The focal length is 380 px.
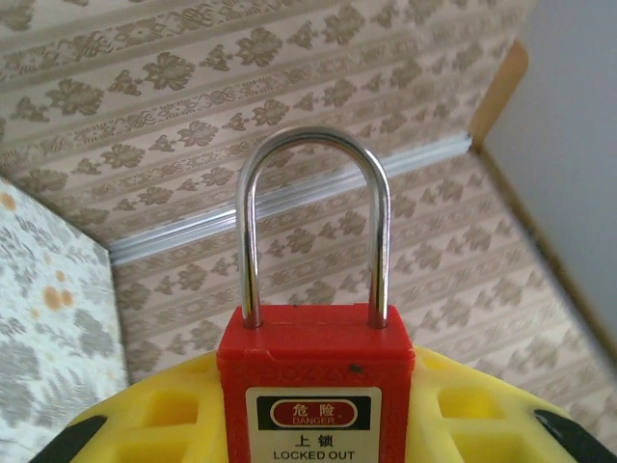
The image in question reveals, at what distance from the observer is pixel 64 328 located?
1.949 ft

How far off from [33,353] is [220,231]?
47.8 centimetres

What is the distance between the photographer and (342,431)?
0.078 m

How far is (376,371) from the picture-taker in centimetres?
7.4

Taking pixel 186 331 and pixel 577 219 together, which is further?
pixel 577 219

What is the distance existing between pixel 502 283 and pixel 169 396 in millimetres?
931

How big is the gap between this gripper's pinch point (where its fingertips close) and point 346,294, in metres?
0.780

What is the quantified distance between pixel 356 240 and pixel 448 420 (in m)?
0.858

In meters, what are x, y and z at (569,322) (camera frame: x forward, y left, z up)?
(0.828, -0.574, -0.202)

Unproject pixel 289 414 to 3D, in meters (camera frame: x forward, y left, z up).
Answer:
(0.076, 0.005, -0.037)

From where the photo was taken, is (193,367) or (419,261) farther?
(419,261)

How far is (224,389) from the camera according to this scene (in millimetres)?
74

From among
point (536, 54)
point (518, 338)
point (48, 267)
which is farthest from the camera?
point (536, 54)

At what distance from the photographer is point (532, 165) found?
156.6cm

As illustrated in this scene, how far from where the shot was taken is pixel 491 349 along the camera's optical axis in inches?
31.88

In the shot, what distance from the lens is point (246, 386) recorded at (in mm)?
76

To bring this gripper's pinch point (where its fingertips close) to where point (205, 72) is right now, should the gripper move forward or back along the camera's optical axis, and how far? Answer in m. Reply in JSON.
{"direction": "forward", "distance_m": 0.473}

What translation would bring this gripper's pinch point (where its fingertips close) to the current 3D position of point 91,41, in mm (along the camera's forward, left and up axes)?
(375, 280, 274)

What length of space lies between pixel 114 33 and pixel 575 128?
1435mm

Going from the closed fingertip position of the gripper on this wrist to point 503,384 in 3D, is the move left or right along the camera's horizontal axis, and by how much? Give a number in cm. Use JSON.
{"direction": "right", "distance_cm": 3.5}

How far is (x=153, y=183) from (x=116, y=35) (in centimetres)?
32.4

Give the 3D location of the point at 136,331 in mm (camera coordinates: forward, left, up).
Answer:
(836, 393, -222)

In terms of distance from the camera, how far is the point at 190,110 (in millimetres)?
620

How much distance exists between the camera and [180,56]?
52.8 cm

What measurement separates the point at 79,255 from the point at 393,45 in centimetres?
70.0

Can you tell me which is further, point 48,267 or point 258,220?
point 258,220

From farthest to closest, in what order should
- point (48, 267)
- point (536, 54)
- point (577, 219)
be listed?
point (577, 219)
point (536, 54)
point (48, 267)
